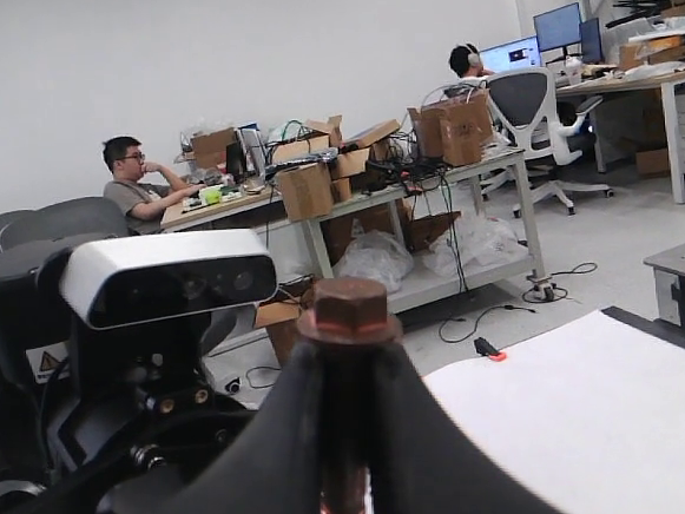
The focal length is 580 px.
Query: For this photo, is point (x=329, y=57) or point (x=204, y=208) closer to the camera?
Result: point (x=204, y=208)
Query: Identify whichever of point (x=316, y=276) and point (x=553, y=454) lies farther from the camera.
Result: point (x=316, y=276)
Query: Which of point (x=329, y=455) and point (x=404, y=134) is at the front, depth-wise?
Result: point (x=329, y=455)
